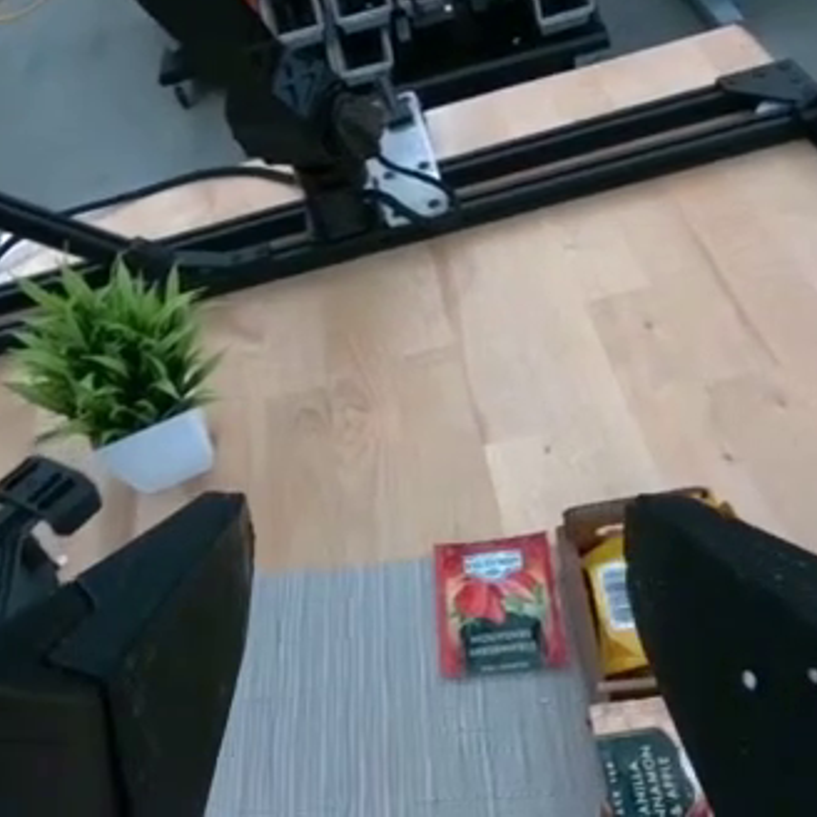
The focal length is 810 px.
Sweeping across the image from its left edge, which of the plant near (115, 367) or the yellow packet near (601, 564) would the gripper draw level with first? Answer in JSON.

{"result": "the plant"}

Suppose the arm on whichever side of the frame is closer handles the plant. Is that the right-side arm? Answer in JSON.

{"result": "no"}

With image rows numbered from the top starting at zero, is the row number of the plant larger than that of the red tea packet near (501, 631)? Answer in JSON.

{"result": "no"}

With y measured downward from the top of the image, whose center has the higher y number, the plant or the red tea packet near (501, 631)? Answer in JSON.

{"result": "the red tea packet"}

